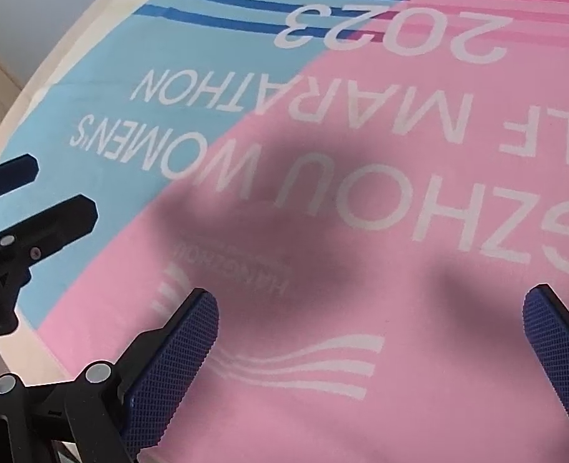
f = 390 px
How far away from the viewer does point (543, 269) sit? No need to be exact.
roughly 7 inches
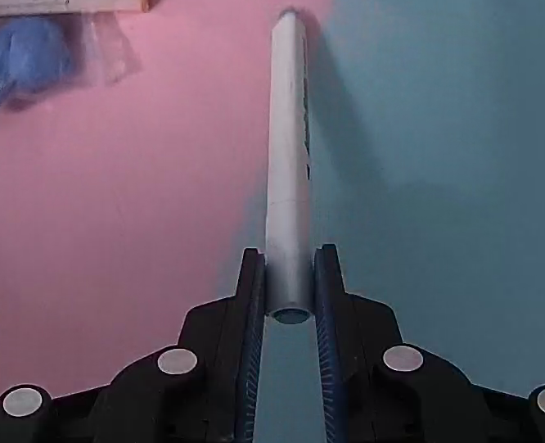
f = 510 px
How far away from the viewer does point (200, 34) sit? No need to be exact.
roughly 8 inches
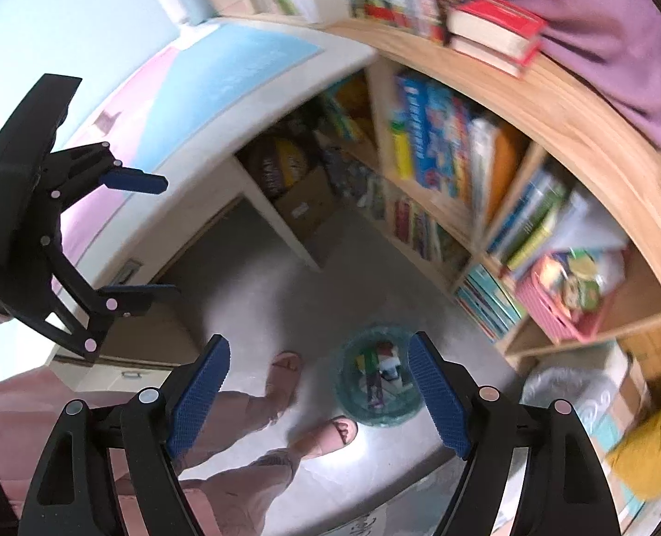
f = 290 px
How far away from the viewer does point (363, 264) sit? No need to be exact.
roughly 39 inches
